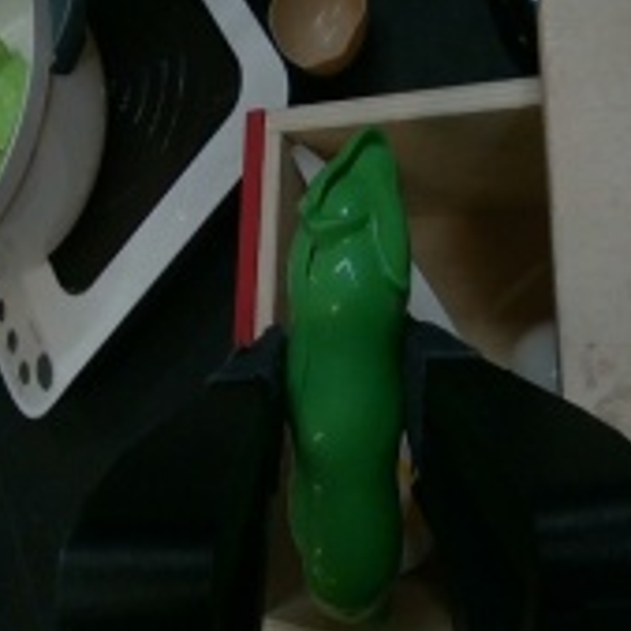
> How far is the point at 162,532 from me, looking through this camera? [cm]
It's about 7.4 centimetres away.
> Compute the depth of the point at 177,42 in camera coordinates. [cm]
25.1 centimetres.
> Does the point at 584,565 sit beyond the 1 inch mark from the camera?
yep
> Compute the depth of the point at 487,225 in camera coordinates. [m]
0.227 metres.
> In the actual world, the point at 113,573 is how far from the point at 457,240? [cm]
About 18.3 centimetres.
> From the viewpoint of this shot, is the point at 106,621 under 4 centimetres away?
nope
